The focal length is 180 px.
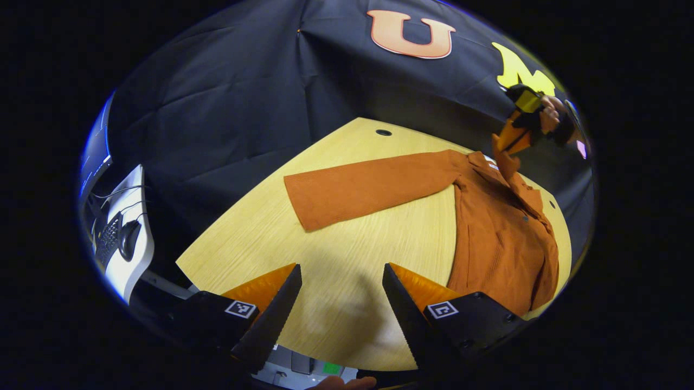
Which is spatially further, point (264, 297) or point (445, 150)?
point (445, 150)

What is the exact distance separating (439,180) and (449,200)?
0.210 feet

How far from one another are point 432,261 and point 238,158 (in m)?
0.716

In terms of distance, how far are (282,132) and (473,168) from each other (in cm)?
69.6

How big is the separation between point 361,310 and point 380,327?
3.1 centimetres

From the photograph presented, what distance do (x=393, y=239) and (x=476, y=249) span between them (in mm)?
142

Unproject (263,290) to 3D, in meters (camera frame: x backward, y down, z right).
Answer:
(-0.091, 0.069, -0.055)

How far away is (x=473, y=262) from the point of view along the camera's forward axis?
0.182 m

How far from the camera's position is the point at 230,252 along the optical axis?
178 millimetres

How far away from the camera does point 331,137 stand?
1.555 ft

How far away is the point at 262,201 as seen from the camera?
25.5 centimetres

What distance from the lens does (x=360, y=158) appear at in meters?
0.383

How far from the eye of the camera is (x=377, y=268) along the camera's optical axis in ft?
0.611

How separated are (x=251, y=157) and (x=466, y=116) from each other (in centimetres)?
82.3

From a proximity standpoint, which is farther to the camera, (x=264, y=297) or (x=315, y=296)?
(x=315, y=296)

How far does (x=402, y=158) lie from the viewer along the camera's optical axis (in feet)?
1.289

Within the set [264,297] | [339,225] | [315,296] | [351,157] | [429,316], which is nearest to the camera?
[429,316]

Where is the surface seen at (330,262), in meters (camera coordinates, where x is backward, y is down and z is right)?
(-0.188, 0.085, -0.017)

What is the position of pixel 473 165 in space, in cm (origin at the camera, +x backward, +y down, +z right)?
(-41.7, -11.5, 39.2)

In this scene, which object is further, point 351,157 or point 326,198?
point 351,157

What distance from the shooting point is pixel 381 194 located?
0.947 ft

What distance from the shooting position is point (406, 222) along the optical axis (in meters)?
0.246

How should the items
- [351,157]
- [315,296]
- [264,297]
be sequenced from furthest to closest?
1. [351,157]
2. [315,296]
3. [264,297]
